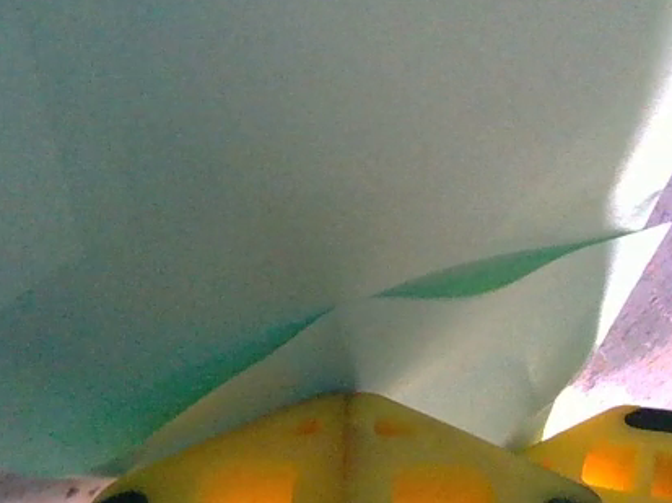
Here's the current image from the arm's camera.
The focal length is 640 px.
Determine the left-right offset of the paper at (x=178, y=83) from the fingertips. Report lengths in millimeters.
14 millimetres to the left
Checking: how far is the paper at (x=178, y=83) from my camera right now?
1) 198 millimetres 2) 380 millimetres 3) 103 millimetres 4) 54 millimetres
4
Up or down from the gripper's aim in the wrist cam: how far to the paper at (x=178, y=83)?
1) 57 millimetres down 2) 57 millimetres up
2
